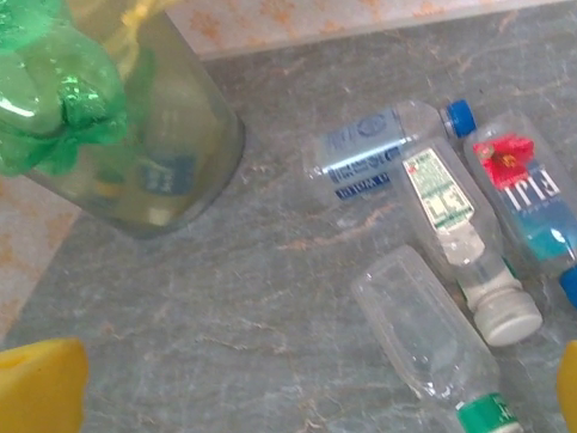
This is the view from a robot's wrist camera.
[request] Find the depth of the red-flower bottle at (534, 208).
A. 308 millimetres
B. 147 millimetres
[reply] A
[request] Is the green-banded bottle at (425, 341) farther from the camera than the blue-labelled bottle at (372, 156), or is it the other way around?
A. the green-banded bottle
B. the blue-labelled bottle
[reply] B
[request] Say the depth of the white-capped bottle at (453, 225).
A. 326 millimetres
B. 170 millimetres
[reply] A
